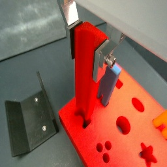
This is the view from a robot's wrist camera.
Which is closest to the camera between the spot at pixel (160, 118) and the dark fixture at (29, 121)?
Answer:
spot at pixel (160, 118)
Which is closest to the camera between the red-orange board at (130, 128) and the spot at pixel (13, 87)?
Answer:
red-orange board at (130, 128)
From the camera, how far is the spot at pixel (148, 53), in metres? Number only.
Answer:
0.421
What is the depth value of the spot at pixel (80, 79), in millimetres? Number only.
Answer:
184
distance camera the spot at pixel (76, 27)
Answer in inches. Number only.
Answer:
5.5
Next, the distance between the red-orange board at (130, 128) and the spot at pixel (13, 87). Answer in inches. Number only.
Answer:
14.6
